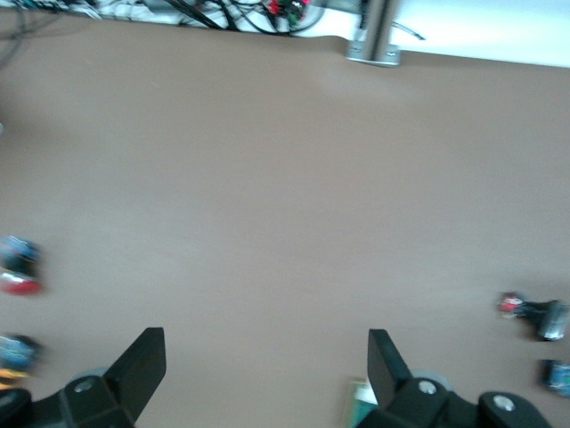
Input: Depth order question: does the spot at (226, 185) come after the switch at (359, 408) going away from the camera?
Output: Yes
Input: At what distance from the camera does the spot at (375, 119) appear?
Output: 0.539 metres.
Input: I'm checking: the spot at (52, 377) further than 0.21 metres from the camera?
Output: Yes
Input: Which lies at the greater depth: the spot at (140, 306) or the spot at (218, 19)?
Output: The spot at (218, 19).
Input: For this image, determine the depth of the spot at (446, 75).
Output: Roughly 0.553 metres.
Input: Camera-to-spot at (85, 179) range?
Output: The depth is 0.544 metres.
